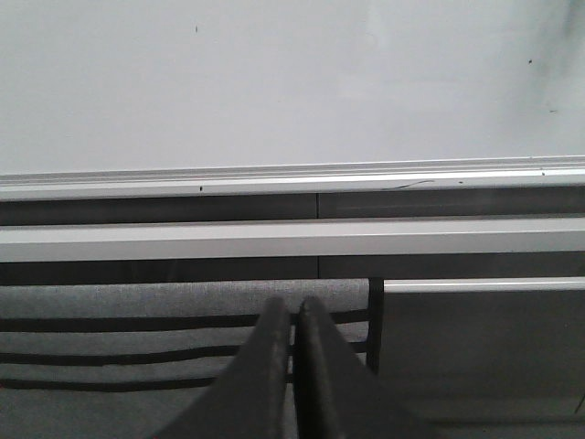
range to point column 399, row 94: 255 millimetres
range to point column 102, row 198: 299 millimetres
range to point column 515, row 77: 248 millimetres
